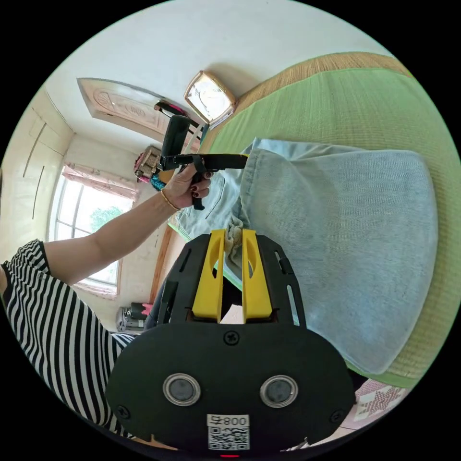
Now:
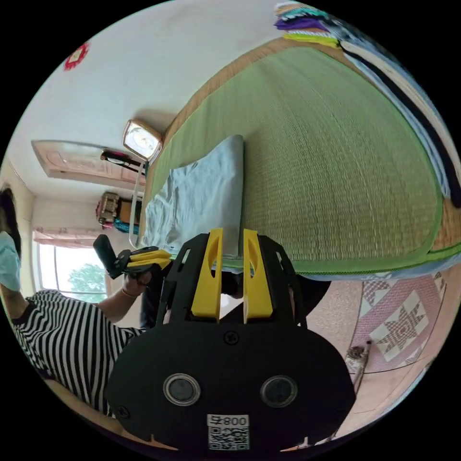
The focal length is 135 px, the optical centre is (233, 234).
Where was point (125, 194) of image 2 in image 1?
hidden
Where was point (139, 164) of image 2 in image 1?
[197, 125]
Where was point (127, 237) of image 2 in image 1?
hidden
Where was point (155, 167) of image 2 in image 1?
[218, 132]
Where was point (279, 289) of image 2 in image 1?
on the gripper
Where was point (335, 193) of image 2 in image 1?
out of view
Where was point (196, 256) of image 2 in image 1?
on the gripper
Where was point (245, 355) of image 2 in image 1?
on the gripper
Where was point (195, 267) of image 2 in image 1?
on the gripper
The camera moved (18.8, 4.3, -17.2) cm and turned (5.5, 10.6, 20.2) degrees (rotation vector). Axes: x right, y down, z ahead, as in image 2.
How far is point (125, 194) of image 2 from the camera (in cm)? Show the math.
Match in image 1: hidden, so can't triangulate
Depth ≈ 202.2 cm
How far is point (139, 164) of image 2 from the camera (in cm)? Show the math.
Match in image 1: (197, 125)
Lens distortion: too large to triangulate
Depth ≈ 119.0 cm
